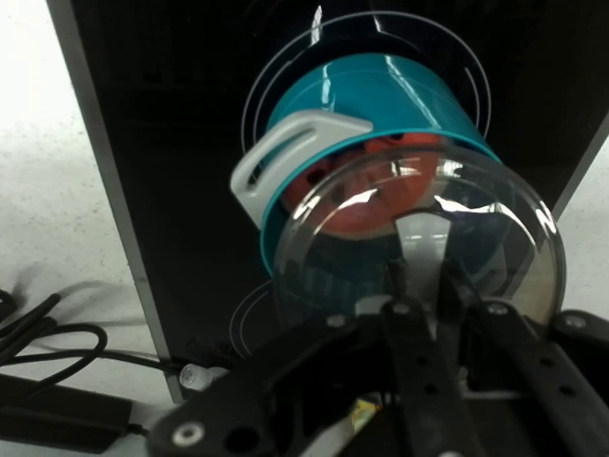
The estimated depth of the spot at pixel [141, 360] from the camera is 41.6 cm.
The distance between the lens and the black stove @ [174, 209] is 29.8 cm.
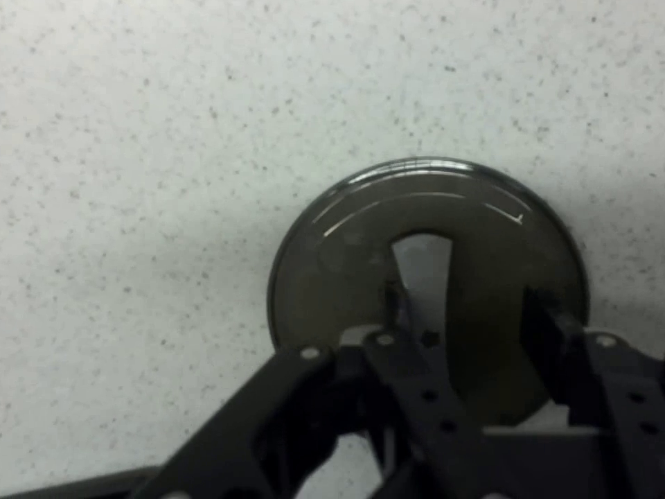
The estimated depth of the pale strip @ [423, 266] from the camera is 16.7 cm.
The distance between the lens and the spot at pixel [252, 309] is 19.1 cm.
